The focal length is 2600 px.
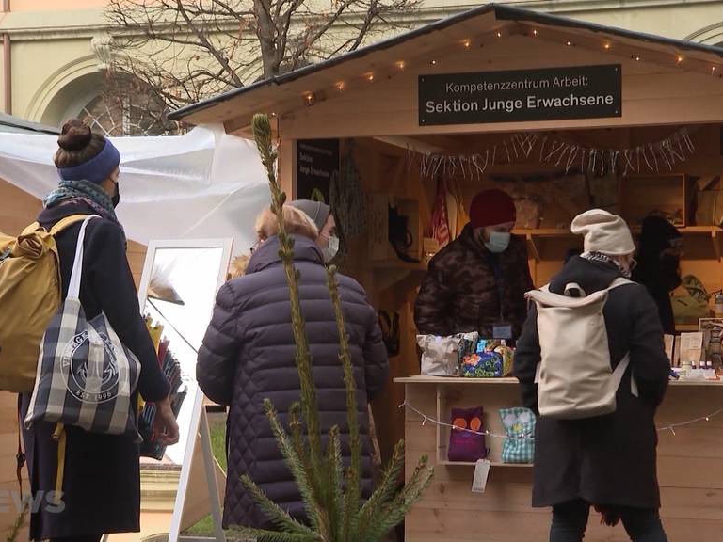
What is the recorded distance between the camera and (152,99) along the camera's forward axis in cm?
3058

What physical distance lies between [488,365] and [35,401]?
6.36 metres

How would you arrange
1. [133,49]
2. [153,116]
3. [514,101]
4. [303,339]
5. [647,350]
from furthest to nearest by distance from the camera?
1. [133,49]
2. [153,116]
3. [514,101]
4. [647,350]
5. [303,339]

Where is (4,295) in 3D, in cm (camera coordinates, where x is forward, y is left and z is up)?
(802, 110, -8)

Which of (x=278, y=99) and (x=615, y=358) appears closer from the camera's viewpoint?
(x=615, y=358)

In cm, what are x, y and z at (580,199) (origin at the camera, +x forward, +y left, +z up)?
(1800, -152, 49)

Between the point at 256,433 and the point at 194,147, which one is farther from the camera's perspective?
the point at 194,147

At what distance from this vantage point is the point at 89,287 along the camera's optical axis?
26.9ft

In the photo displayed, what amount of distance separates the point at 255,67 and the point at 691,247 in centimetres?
2062

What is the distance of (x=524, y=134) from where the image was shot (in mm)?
17313

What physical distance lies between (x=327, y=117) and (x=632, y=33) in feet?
8.09

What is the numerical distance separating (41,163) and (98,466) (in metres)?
6.45

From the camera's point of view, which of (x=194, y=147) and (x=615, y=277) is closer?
(x=615, y=277)

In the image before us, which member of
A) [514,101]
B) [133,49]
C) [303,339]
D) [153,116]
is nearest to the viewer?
[303,339]

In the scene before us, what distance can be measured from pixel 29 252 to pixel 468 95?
5.60m

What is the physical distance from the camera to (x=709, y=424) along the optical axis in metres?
13.3

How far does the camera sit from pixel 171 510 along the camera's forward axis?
1554cm

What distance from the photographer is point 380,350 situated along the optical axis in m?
9.11

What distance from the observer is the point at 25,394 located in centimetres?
835

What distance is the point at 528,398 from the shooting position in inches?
400

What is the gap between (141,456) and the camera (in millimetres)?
12719

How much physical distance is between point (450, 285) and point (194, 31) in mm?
14341

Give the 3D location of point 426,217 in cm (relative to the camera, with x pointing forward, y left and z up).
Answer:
(1839, -46, 38)
